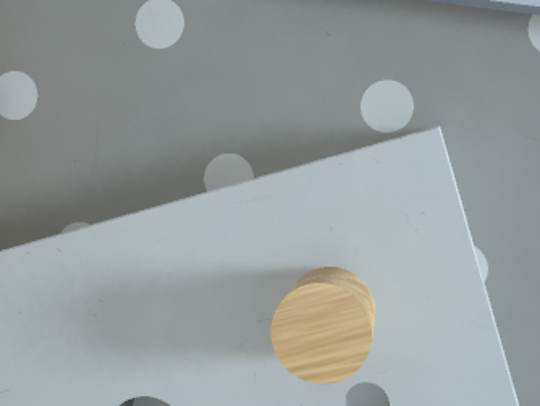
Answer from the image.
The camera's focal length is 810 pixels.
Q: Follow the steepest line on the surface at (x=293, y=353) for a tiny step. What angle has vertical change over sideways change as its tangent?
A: 0 deg
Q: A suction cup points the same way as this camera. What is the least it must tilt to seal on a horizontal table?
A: 10 deg
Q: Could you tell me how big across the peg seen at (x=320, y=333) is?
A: 0.9in
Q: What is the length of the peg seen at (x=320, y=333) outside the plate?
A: 1.1in
